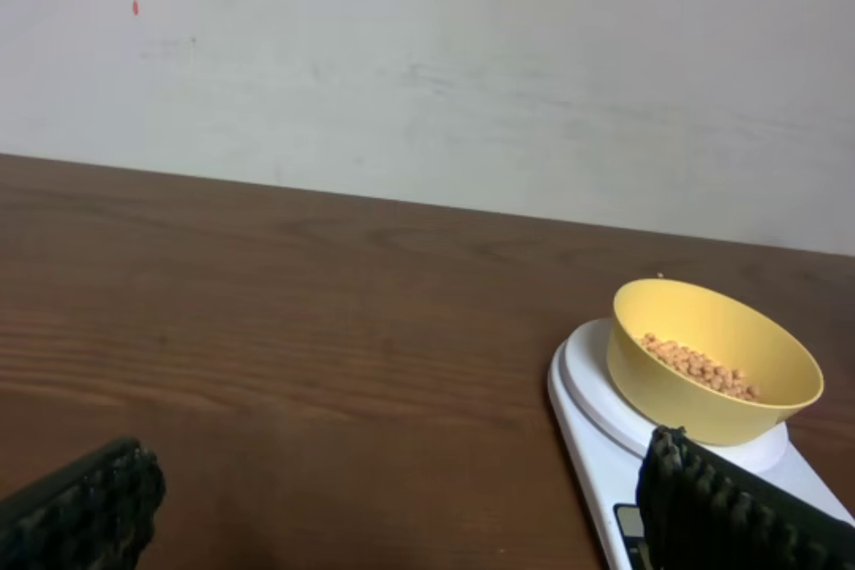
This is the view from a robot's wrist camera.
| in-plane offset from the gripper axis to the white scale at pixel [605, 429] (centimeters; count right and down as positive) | 12.0, 13.8 |
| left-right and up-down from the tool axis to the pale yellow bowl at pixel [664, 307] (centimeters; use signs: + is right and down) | 18.4, 10.1 |
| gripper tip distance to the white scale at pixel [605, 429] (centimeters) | 24.6 |
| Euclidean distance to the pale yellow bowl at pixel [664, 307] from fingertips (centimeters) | 32.5 |
